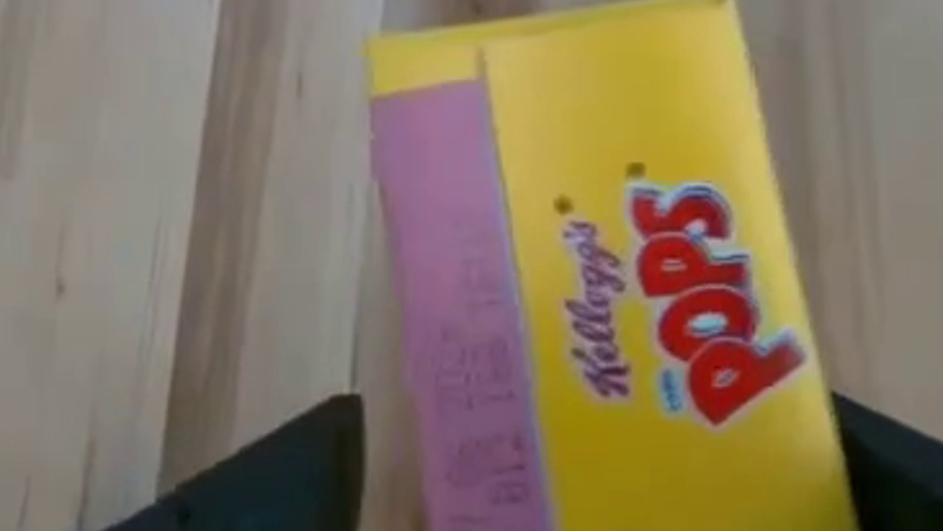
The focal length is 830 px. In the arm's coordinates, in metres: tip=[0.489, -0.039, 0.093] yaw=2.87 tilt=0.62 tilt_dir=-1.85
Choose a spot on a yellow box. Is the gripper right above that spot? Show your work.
Yellow box: pixel (617, 416)
Where the gripper would land: (578, 416)
Error right in the image ≈ 0.002 m
Error up in the image ≈ -0.003 m
Image right, in the arm's axes = (cos(yaw), sin(yaw)) = (cos(2.87), sin(2.87)) = (-0.963, 0.268)
Image up, in the arm's axes = (-sin(yaw), cos(yaw)) = (-0.268, -0.963)
Move = error right × image right + error up × image up = 0.002 × (-0.963, 0.268) + (-0.003) × (-0.268, -0.963) = (-0.001, 0.003) m
New position = tip + move = (0.489, -0.039) + (-0.001, 0.003) = (0.488, -0.036) m
Length of the move = √((-0.001)² + 0.003²) = 0.003 m
Lined up (within 0.02 m)? 0.003 < 0.02, so yes
